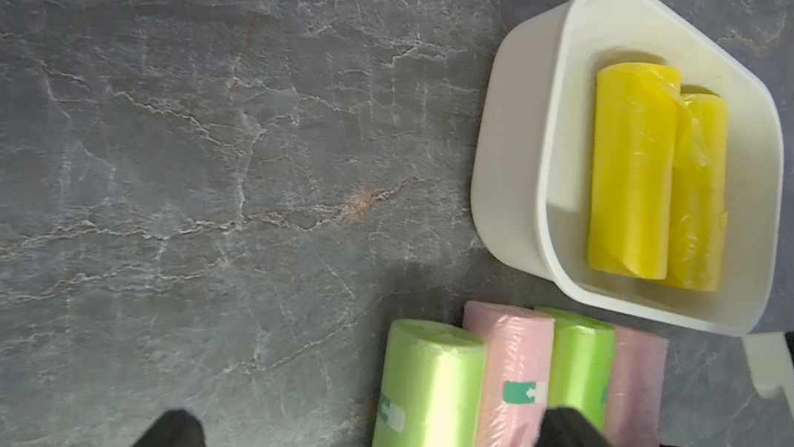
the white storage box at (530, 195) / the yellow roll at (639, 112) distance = 12.9 centimetres.
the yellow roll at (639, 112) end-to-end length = 12.7 centimetres.
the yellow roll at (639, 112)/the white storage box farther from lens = The yellow roll.
